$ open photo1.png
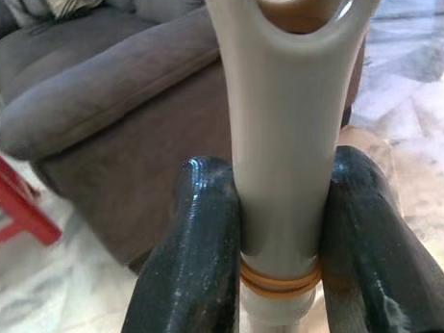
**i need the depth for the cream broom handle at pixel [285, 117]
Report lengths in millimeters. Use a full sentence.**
The cream broom handle at pixel [285, 117] appears at a camera distance of 66 millimetres.

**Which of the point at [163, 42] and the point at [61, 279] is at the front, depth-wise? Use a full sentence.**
Looking at the point at [163, 42] and the point at [61, 279], what sits nearer the lens is the point at [163, 42].

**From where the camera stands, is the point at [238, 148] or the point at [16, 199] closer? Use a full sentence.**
Between the point at [238, 148] and the point at [16, 199], the lens is nearest to the point at [238, 148].

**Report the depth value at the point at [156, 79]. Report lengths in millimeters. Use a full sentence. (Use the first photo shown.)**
The estimated depth of the point at [156, 79] from the camera is 817 millimetres.

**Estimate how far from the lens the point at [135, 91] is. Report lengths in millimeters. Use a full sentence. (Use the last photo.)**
In camera coordinates, the point at [135, 91] has a depth of 808 millimetres.

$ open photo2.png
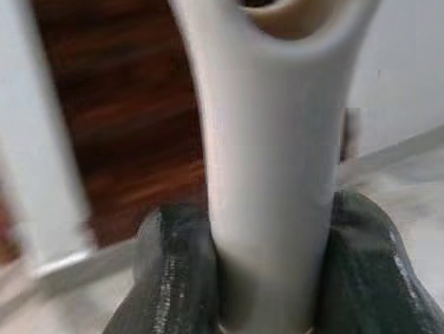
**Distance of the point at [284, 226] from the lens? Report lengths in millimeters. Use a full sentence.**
The distance from the camera to the point at [284, 226] comes out to 74 millimetres.

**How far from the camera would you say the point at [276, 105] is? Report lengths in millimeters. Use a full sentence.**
The distance between the lens and the point at [276, 105] is 64 millimetres.

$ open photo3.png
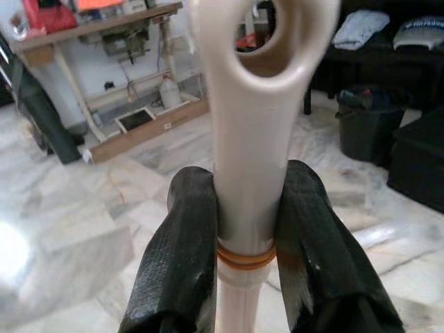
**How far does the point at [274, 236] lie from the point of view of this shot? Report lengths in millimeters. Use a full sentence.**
The distance from the camera to the point at [274, 236] is 91 millimetres.

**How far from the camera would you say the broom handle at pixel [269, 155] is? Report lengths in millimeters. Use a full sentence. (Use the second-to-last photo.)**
The image puts the broom handle at pixel [269, 155] at a depth of 68 millimetres.

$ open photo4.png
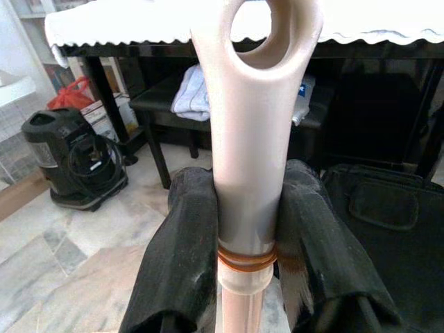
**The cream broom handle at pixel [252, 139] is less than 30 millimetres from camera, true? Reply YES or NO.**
NO

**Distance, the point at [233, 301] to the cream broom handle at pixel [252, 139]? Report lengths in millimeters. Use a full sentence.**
As the crow flies, the point at [233, 301] to the cream broom handle at pixel [252, 139] is 76 millimetres.

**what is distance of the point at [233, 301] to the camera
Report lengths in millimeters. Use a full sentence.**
In camera coordinates, the point at [233, 301] has a depth of 114 millimetres.

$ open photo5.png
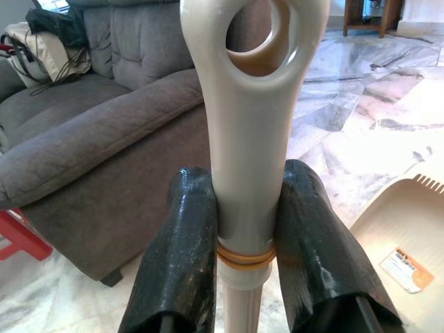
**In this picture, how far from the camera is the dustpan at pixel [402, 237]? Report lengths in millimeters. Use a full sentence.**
Along the camera's viewing axis, the dustpan at pixel [402, 237] is 534 millimetres out.

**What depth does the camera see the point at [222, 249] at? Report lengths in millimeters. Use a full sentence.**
In camera coordinates, the point at [222, 249] has a depth of 93 millimetres.

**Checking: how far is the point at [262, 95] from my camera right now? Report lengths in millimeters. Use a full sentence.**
The image puts the point at [262, 95] at a depth of 61 millimetres.

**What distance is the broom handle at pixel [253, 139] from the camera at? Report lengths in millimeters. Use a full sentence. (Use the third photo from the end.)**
The distance from the camera to the broom handle at pixel [253, 139] is 67 millimetres.

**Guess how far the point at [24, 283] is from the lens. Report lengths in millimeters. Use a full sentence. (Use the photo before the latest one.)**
The point at [24, 283] sits 1036 millimetres from the camera.

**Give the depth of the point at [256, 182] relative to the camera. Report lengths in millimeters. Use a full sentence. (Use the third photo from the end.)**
The point at [256, 182] appears at a camera distance of 75 millimetres.

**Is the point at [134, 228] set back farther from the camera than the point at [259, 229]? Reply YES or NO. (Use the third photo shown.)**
YES

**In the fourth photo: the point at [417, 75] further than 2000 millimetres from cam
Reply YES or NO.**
NO

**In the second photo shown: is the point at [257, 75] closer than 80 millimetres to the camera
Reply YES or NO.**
YES

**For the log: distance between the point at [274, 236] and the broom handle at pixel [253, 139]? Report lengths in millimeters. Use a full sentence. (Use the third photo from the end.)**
The straight-line distance between the point at [274, 236] and the broom handle at pixel [253, 139] is 39 millimetres.

